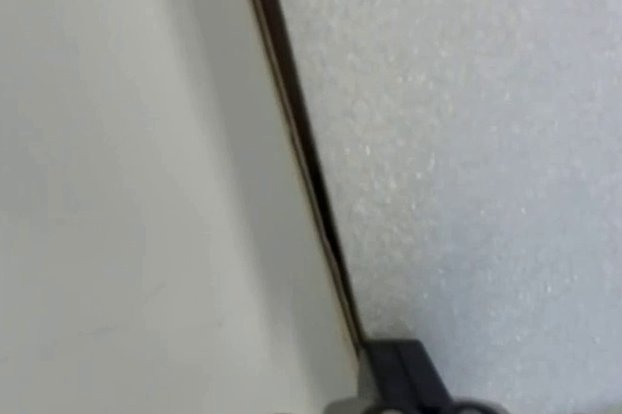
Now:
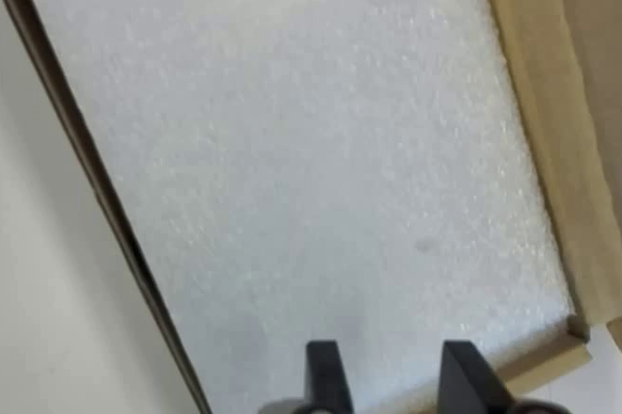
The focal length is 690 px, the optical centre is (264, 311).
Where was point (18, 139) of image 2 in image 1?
[212, 67]
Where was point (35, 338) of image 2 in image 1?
[204, 289]
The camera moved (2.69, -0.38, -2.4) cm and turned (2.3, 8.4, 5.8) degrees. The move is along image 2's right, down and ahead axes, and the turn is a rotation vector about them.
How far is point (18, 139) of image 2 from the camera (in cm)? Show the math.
In image 1: (212, 67)
Lens distortion: small
Without the rotation = (212, 67) rotated by (-2.3, -8.4, -5.8) degrees = (86, 104)
Shift in x = 86 - 18 = 68 px
Pixels from centre = 86 - 264 = -178 px
Depth = (focal length · move right - pixels from centre · move ahead) / shift = (690 · 2.69 - (-178) · (-2.4)) / 68 = (1856.1 - 427.2) / 68 = 1428.9 / 68 = 21.0 cm
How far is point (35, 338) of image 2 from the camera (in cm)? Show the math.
In image 1: (204, 289)
Lens distortion: small
Without the rotation = (204, 289) rotated by (-2.3, -8.4, -5.8) degrees = (100, 328)
Shift in x = 100 - 35 = 65 px
Pixels from centre = 100 - 264 = -164 px
Depth = (focal length · move right - pixels from centre · move ahead) / shift = (690 · 2.69 - (-164) · (-2.4)) / 65 = (1856.1 - 393.6) / 65 = 1462.5 / 65 = 22.5 cm
